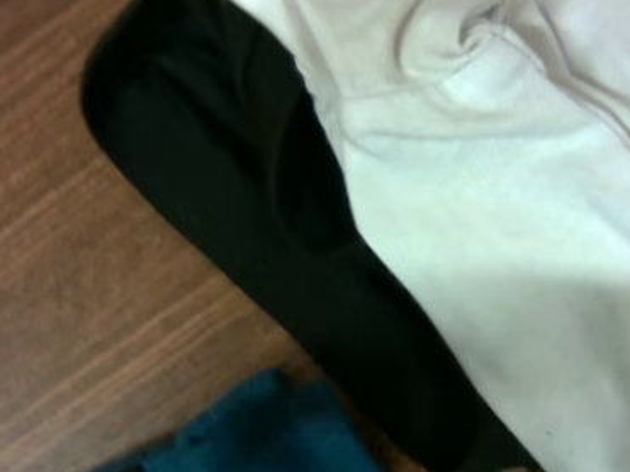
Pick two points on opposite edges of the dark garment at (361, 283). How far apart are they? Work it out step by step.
Real size ≈ 13.1 cm
Opposite edges: (120, 20), (528, 464)
Size in pixels = √((528 - 120)² + (464 - 20)²) = 603 px
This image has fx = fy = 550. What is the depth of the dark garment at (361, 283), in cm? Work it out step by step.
Depth = focal length · real size / size in pixels = 550 · 13.1 / 603 = 11.9 cm
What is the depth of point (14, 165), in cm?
14.8
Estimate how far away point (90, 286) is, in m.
0.140
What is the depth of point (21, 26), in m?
0.154
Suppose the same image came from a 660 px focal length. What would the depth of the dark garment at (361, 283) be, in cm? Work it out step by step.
Depth = focal length · real size / size in pixels = 660 · 13.1 / 603 = 14.3 cm
